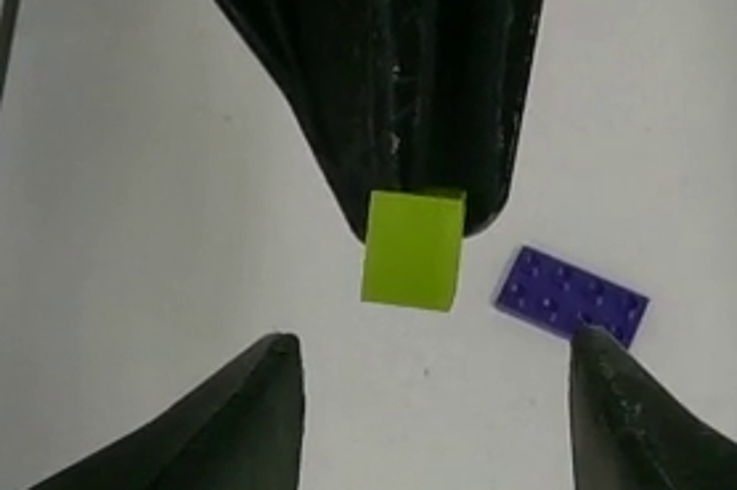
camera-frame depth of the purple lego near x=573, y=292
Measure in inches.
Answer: The purple lego near x=573, y=292 sits about 18.9 inches away.
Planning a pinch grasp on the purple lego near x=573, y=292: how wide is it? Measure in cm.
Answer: 3.3 centimeters or so.
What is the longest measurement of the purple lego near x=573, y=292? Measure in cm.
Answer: around 6.4 centimeters
